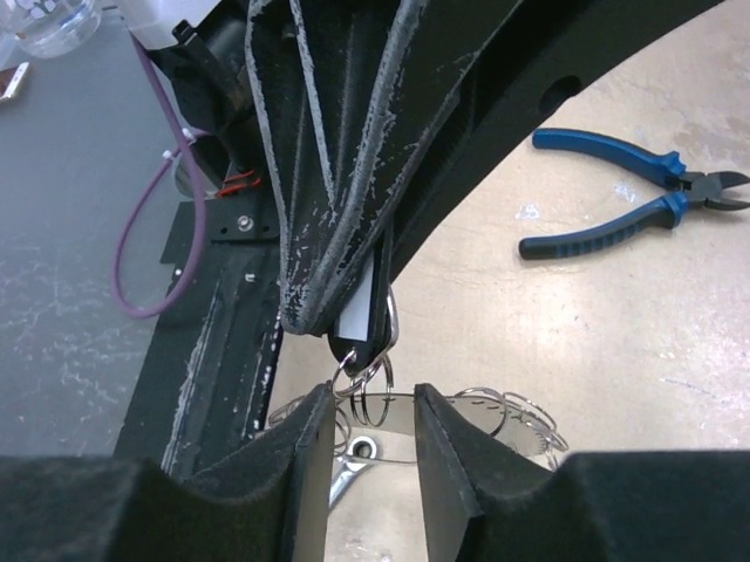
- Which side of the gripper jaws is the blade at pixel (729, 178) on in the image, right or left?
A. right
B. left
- A
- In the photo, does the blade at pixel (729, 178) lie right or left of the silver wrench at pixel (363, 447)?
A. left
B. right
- B
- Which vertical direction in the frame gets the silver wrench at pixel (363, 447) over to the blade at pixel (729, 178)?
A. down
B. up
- B
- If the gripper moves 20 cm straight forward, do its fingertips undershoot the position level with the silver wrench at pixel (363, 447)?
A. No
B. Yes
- A
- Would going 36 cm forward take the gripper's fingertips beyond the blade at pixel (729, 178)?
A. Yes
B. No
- A
